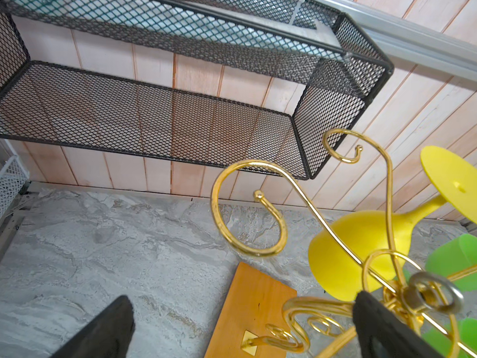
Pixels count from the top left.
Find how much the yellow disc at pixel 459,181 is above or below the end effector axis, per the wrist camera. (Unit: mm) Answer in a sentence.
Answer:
You need 13 millimeters up.
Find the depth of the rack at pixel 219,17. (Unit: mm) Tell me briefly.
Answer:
Around 137 millimeters.
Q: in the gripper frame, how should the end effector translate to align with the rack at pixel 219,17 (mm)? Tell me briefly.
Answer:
Roughly 15 millimeters to the left and 107 millimeters up.
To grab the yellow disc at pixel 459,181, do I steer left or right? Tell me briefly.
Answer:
Right, that's it.
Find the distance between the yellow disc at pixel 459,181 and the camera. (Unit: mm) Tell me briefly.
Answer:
158 millimeters from the camera.
